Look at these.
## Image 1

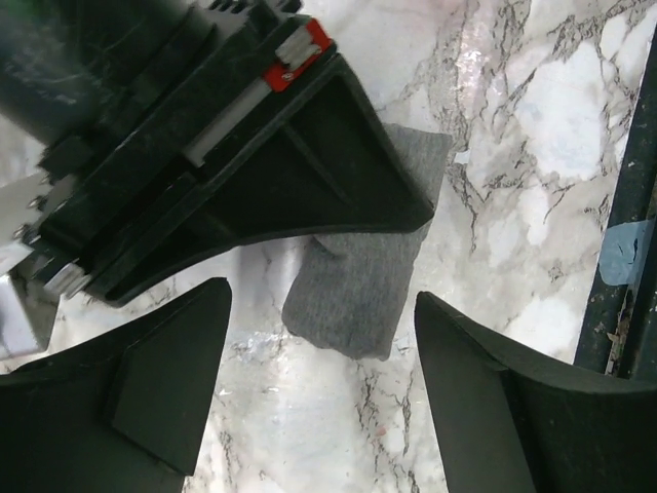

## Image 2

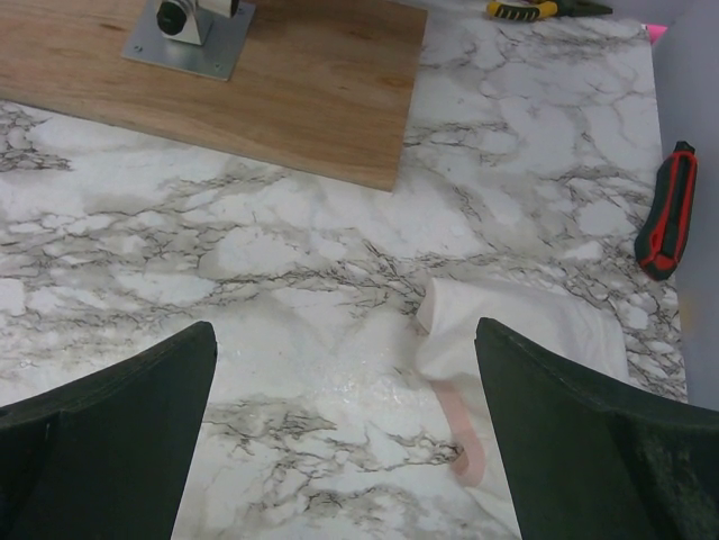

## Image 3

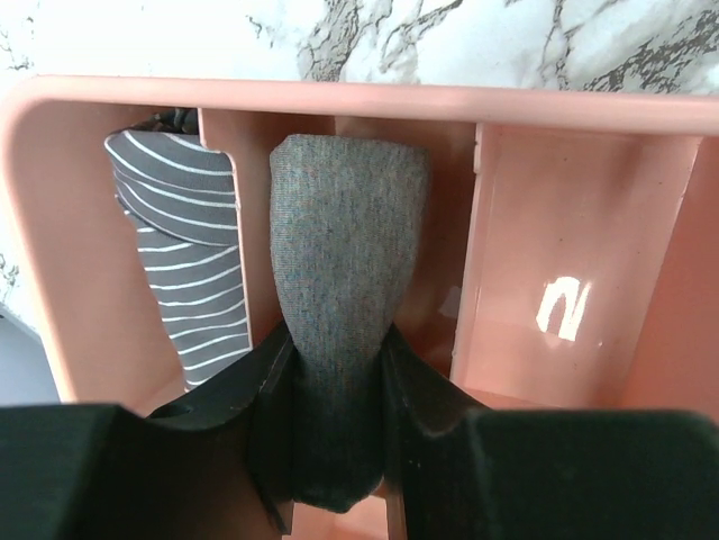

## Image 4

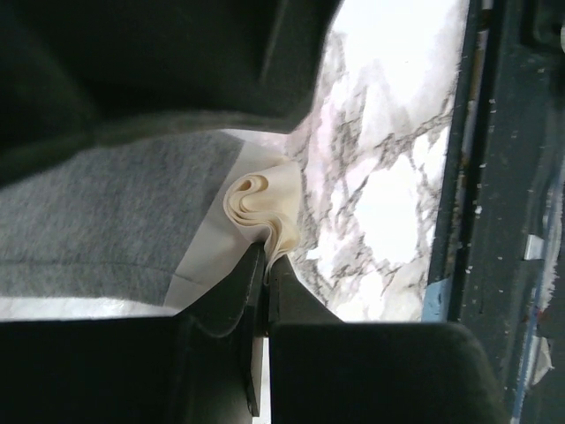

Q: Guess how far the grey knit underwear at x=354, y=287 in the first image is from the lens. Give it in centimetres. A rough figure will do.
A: 19 centimeters
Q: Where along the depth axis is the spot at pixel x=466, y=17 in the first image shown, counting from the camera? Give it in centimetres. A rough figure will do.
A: 17 centimeters
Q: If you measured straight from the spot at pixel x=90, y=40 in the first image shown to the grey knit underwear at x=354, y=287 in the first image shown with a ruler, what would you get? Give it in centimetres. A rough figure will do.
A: 14 centimeters
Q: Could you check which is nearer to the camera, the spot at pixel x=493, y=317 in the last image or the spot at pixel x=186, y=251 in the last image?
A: the spot at pixel x=186, y=251 in the last image
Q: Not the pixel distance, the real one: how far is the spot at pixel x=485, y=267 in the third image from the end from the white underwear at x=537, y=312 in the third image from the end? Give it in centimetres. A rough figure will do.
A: 8 centimeters
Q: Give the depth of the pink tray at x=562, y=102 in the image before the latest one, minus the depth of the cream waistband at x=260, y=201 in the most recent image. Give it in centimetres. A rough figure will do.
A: -7 centimeters
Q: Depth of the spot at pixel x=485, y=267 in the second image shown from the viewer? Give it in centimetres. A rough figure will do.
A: 39 centimeters
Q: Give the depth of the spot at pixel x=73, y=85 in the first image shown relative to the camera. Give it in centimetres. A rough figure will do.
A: 9 centimeters
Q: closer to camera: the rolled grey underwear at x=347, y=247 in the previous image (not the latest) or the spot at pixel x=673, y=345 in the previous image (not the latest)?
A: the rolled grey underwear at x=347, y=247 in the previous image (not the latest)
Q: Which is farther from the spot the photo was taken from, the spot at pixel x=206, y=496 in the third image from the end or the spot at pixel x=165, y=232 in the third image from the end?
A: the spot at pixel x=165, y=232 in the third image from the end
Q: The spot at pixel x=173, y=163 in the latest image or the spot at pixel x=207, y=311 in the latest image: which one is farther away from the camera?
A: the spot at pixel x=173, y=163 in the latest image
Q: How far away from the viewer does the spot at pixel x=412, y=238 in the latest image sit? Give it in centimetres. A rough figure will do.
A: 19 centimeters
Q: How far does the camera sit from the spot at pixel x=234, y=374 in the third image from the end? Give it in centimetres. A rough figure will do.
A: 33 centimeters
